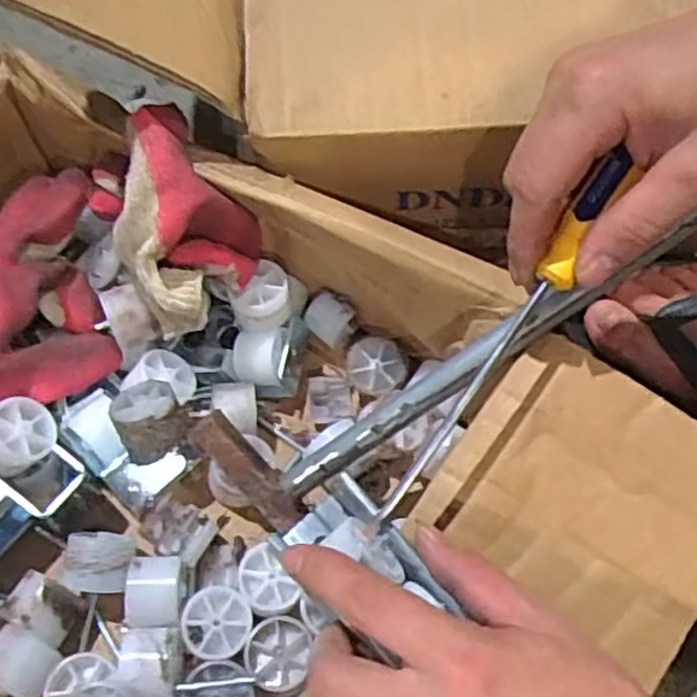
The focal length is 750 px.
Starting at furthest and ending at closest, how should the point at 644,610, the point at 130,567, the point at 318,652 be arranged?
1. the point at 130,567
2. the point at 644,610
3. the point at 318,652

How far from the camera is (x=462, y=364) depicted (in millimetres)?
363

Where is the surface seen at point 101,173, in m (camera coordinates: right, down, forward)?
(-0.143, -0.102, 0.433)

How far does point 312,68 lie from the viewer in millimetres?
391

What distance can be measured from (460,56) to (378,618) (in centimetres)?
28.5

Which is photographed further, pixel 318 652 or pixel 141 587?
pixel 141 587

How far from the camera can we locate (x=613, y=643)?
34.0cm

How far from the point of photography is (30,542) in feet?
1.349

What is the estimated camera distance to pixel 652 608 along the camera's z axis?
0.341 meters

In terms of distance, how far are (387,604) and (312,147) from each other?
23.6 centimetres

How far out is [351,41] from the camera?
39.6 cm

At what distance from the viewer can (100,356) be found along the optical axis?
0.416m

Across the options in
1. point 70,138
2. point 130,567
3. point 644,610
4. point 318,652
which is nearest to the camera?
point 318,652

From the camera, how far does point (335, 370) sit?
46.3 centimetres

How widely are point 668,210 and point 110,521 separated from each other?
12.93 inches

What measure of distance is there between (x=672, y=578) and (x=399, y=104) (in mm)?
265

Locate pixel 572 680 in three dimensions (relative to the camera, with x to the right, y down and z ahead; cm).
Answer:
(7.5, 11.2, 25.1)

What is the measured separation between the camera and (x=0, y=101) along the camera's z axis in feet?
1.421

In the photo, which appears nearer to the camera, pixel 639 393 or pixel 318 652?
pixel 318 652

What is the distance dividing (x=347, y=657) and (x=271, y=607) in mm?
116

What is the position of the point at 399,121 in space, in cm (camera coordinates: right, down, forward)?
(2.6, -11.6, 38.1)

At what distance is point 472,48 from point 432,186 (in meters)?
0.074

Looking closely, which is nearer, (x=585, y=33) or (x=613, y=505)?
(x=613, y=505)
